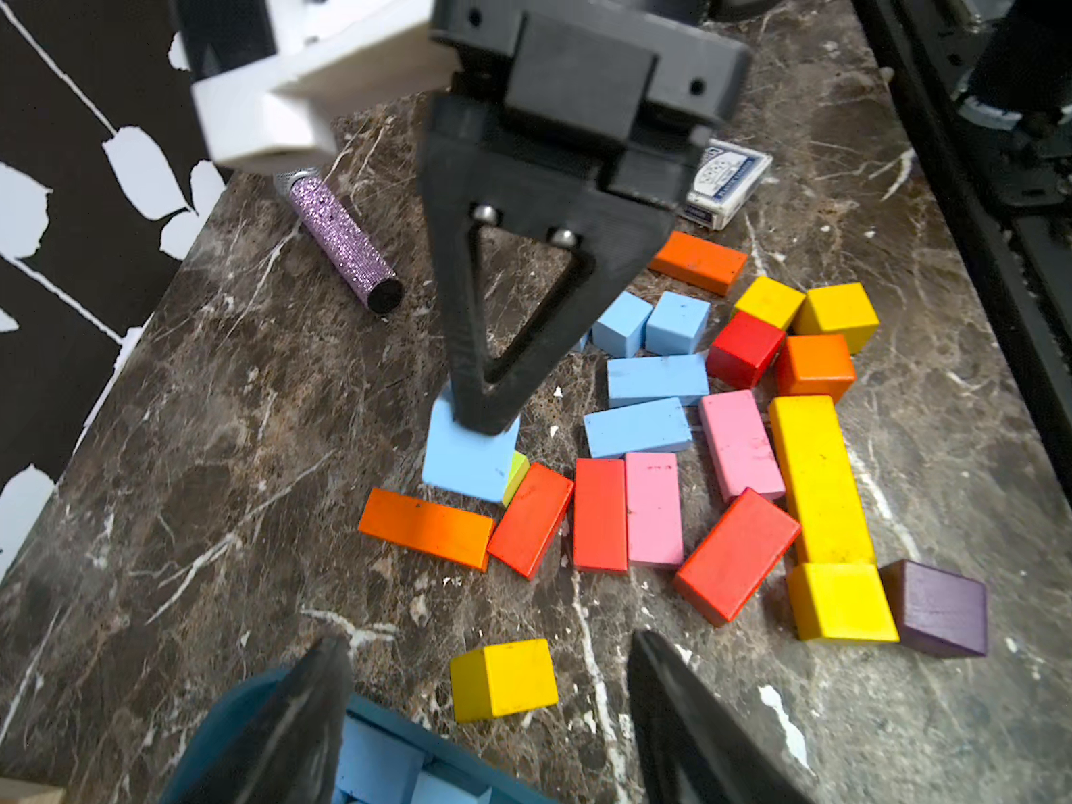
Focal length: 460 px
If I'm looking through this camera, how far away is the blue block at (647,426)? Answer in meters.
0.282 m

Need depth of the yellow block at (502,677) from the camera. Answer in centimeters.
23.1 cm

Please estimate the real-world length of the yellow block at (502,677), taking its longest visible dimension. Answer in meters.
0.056 m

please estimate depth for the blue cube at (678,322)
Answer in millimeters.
293 mm

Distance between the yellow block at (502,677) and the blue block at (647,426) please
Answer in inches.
6.2 in

